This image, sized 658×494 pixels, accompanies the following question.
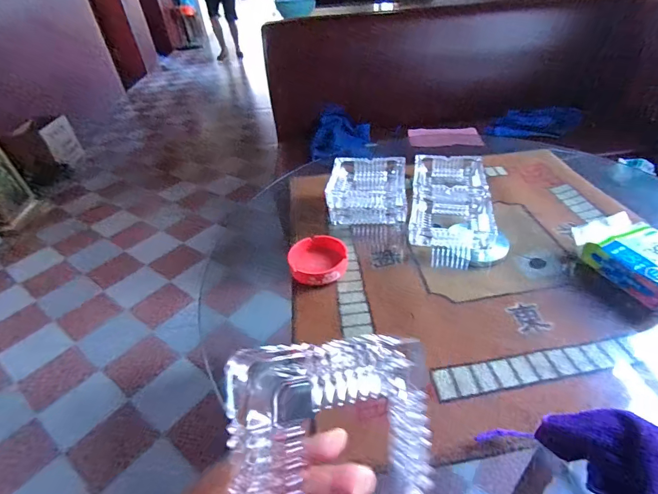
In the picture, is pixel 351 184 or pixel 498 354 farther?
pixel 351 184

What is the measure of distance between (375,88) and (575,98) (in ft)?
2.726

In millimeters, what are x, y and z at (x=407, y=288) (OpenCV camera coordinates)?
(130, 67, 599)

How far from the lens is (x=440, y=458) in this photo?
40.1 cm

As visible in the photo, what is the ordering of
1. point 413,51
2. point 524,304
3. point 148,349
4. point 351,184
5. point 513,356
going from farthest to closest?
point 413,51
point 148,349
point 351,184
point 524,304
point 513,356

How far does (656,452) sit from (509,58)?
1.720 m

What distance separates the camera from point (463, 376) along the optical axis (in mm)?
466

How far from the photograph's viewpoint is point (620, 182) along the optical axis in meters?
1.157

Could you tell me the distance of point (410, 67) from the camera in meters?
1.634

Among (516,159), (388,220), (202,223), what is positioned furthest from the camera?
(202,223)

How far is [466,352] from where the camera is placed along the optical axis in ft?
1.623

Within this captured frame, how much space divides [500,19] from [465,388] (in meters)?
1.752

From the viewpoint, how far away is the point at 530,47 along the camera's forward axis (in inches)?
60.04

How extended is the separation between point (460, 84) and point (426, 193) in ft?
3.727

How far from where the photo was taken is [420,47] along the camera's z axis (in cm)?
163.6

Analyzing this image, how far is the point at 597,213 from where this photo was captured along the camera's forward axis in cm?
70.1

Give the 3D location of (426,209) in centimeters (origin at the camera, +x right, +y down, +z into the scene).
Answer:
(19.8, -7.6, 73.1)

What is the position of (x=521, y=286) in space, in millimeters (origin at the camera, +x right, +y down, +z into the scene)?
(314, 64, 583)

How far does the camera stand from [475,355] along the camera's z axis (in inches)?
19.32

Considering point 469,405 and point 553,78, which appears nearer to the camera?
point 469,405

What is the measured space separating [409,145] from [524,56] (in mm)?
660

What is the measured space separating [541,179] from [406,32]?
3.777ft

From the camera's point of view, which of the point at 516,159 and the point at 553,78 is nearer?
the point at 516,159
